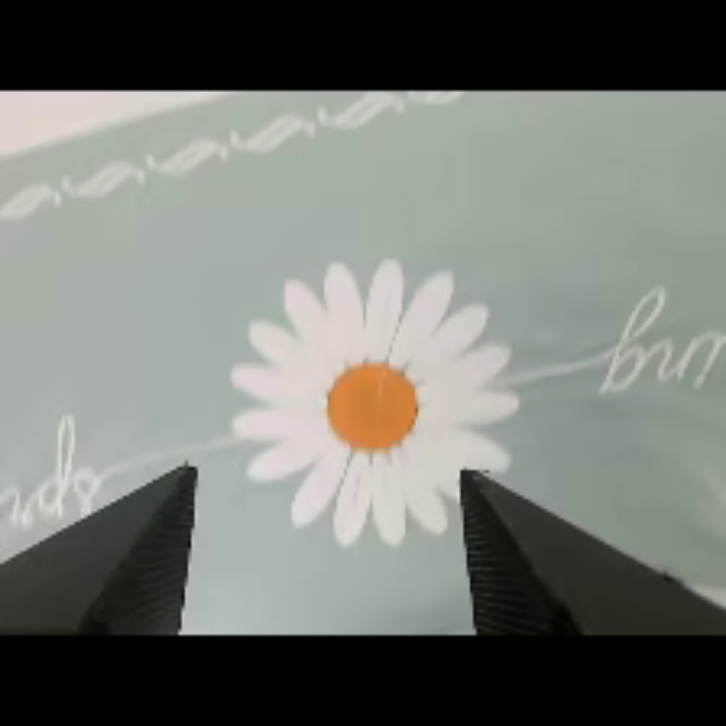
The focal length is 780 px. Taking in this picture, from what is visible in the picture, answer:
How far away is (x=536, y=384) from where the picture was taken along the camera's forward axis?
0.33m

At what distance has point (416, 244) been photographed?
31.3cm

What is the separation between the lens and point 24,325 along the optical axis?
0.33m

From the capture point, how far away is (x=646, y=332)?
0.32m

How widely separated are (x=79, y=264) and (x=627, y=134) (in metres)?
0.22

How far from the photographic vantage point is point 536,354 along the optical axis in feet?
1.06

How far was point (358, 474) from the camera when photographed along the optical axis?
0.34m

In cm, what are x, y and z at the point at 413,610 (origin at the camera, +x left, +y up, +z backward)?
(-3.4, -10.7, -35.4)

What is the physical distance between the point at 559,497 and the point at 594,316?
0.08 m

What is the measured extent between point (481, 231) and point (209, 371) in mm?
126

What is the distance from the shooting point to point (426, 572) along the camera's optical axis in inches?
13.72

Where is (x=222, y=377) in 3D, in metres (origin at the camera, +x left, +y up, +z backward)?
(0.049, -0.001, -0.330)

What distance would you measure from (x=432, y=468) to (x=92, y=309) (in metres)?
0.16

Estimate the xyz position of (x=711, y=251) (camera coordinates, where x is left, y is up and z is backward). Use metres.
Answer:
(-0.148, 0.049, -0.308)

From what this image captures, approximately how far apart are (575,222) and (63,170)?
205 millimetres

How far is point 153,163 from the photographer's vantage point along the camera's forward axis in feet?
1.01

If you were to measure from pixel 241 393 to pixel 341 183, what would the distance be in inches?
3.83

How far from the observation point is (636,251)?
30.9 cm
